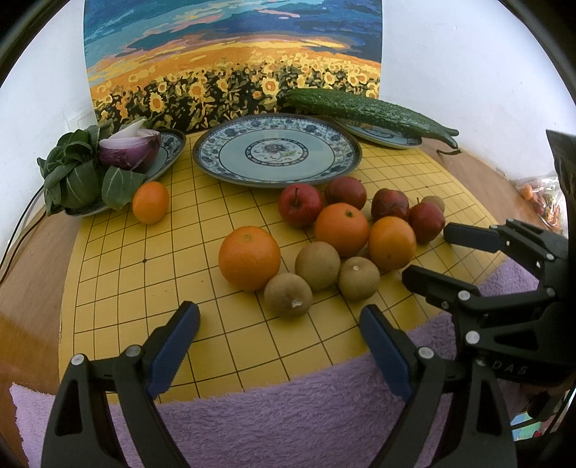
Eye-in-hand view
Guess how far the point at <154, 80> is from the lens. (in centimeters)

20.8 centimeters

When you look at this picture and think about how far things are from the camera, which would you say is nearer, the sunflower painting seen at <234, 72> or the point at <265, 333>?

the point at <265, 333>

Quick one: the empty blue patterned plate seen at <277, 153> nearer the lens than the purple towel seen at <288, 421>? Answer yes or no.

no

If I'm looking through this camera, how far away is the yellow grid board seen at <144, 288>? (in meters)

0.126 meters

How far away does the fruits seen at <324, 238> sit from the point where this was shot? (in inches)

5.2 inches

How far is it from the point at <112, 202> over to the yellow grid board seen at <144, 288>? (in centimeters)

8.0 centimeters

